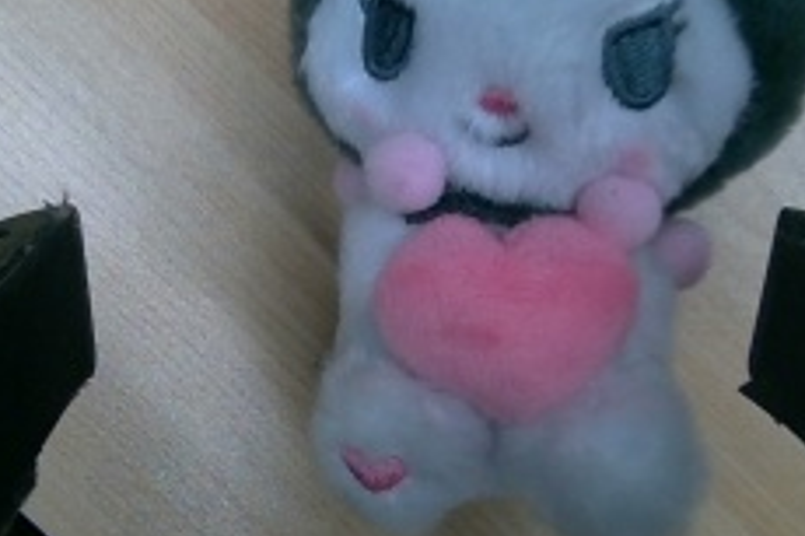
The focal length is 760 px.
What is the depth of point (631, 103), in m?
0.089
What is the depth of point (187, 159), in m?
0.139
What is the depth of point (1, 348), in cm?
7.5
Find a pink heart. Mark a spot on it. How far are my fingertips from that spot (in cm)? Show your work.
Where the fingertips would meet: at (418, 271), depth ≈ 11.2 cm
Pink heart: at (505, 306), depth ≈ 8.8 cm
Forward = object depth - fingertip depth = 8.8 - 11.2 = -2.4 cm
Right of the fingertips ≈ 0.8 cm
Down from the fingertips ≈ 0.2 cm
Distance = sqrt(forward^2 + right^2 + down^2) = sqrt((-2.4)^2 + 0.8^2 + 0.2^2) = 2.5 cm
